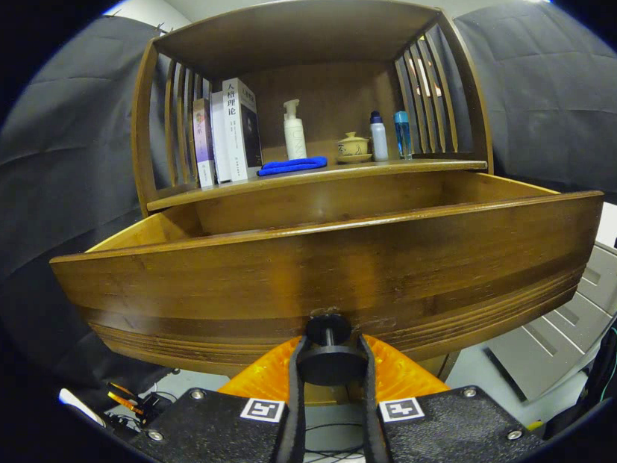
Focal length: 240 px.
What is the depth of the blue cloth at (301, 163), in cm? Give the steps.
Real size ~ 14.2 cm
Edges: (260, 170), (326, 160)
Size in the image = sqrt((326 - 260)**2 + (170 - 160)**2) = 67 px
Depth = focal length * real size / size in the image = 240 * 14.2 / 67 = 50.9 cm
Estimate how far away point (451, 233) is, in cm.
13.6
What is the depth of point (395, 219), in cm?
13.1
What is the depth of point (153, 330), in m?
0.154
